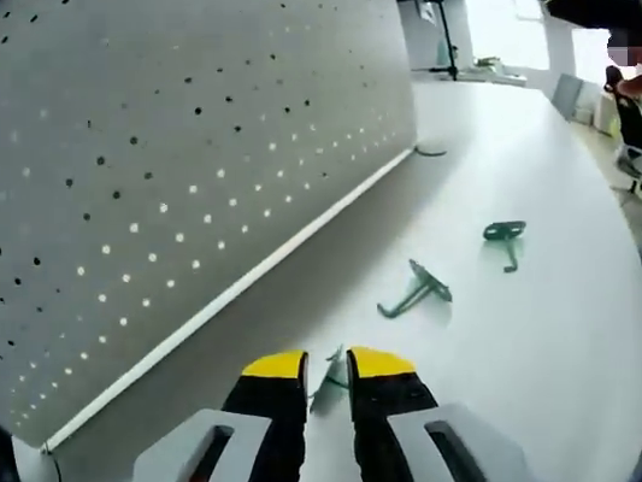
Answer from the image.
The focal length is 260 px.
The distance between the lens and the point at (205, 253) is 7 in.
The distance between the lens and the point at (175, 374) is 6 in.
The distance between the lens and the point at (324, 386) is 5 in.
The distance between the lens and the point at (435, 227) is 9 in.
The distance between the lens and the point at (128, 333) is 6 in.
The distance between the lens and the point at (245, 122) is 7 in.
